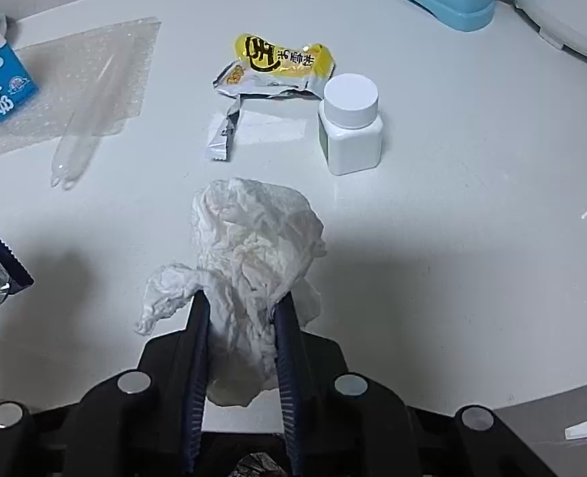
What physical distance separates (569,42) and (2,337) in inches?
24.39

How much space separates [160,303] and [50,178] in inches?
11.31

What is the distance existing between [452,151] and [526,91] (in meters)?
0.13

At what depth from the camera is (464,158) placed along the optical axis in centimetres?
31.4

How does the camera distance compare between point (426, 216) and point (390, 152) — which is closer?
point (426, 216)

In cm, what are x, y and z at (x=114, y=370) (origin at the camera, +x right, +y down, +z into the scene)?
(-12.0, 9.2, 25.6)

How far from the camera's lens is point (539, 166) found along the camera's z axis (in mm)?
306

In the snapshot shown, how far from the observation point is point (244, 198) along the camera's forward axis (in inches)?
5.03

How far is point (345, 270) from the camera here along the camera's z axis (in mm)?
280

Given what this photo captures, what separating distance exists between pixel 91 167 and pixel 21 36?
1.161 ft

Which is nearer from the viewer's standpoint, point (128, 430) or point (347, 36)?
point (128, 430)

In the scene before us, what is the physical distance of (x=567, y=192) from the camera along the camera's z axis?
0.29m

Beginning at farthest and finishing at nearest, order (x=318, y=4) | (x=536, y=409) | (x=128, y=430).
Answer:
1. (x=318, y=4)
2. (x=536, y=409)
3. (x=128, y=430)

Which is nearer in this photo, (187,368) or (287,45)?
(187,368)

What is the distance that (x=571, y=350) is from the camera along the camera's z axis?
0.24m

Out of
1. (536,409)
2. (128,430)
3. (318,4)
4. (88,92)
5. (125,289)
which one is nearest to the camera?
(128,430)

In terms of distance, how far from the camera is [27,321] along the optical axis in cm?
27.4

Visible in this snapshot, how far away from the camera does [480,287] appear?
0.27 metres

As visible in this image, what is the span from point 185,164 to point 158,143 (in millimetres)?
39

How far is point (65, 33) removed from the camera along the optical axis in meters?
0.45

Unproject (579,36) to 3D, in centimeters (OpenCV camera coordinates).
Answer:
(31.5, -20.2, 32.8)

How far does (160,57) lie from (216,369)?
1.267ft

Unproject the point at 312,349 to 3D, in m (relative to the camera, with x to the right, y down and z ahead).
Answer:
(0.005, 0.026, 0.095)
